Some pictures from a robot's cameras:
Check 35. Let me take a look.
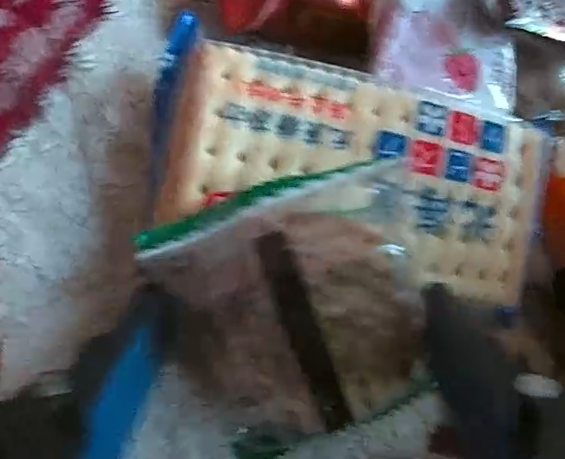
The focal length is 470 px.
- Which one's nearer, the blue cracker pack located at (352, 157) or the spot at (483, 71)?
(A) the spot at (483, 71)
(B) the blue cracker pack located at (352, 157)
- (B)
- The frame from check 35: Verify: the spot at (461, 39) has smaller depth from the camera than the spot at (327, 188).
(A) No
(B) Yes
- (A)
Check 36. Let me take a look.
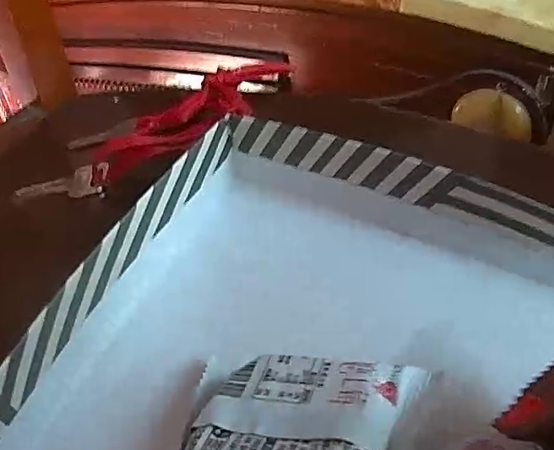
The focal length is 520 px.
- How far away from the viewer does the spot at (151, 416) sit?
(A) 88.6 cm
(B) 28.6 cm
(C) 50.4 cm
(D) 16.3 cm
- (D)
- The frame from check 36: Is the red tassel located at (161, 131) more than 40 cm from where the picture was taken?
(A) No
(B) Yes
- (A)
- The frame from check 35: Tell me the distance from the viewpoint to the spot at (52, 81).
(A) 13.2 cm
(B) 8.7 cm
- (A)
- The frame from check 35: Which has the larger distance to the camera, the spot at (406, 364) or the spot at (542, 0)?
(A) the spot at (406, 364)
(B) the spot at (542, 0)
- (B)
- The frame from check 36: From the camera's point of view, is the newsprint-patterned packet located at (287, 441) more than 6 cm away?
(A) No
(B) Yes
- (B)
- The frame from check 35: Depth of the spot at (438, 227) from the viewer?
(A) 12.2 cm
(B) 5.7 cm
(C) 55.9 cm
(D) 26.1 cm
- (A)
